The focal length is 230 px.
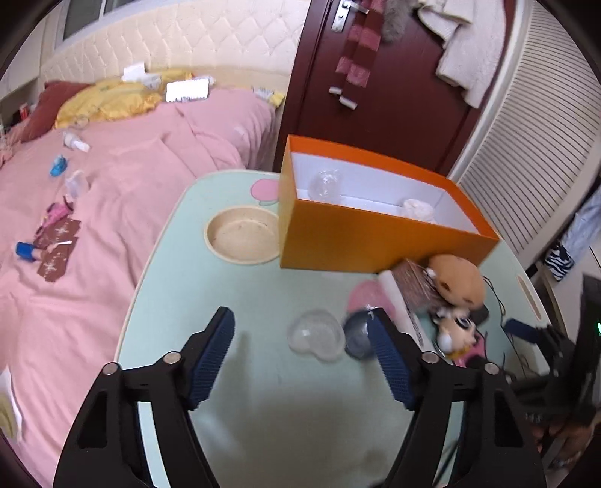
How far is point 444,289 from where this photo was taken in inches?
5.81

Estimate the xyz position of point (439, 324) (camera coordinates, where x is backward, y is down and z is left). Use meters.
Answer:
(-0.163, 0.062, -0.120)

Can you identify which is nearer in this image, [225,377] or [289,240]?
[225,377]

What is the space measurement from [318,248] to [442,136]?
3.233ft

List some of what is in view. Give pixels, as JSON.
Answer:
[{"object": "round clear dome", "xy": [318, 333]}]

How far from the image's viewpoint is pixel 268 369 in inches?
5.14

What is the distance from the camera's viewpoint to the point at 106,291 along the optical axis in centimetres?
18.2

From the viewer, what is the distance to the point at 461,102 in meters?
0.631

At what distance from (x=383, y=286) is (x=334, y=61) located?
0.856 m

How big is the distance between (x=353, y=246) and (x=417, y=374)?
12.5 centimetres

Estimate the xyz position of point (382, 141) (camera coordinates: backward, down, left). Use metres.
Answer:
(-0.850, -0.462, -0.354)

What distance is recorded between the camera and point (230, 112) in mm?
525

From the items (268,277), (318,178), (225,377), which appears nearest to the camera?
(225,377)

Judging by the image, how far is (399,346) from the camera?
78 mm

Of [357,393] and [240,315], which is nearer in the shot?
[357,393]

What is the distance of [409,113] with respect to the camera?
2.407 feet

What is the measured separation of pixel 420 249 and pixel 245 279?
15.3cm

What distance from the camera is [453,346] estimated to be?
0.141 m
